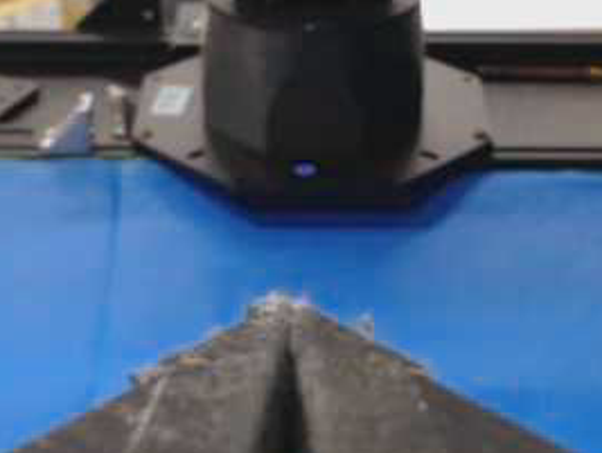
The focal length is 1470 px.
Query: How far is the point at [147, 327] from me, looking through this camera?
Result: 65.1 cm.
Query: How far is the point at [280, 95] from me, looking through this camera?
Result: 74.7 cm.
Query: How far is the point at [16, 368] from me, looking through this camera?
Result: 62.2 cm.
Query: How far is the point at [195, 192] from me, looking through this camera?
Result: 76.0 cm.
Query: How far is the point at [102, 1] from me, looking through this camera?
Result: 94.7 cm.
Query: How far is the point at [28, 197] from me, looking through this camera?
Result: 75.8 cm.
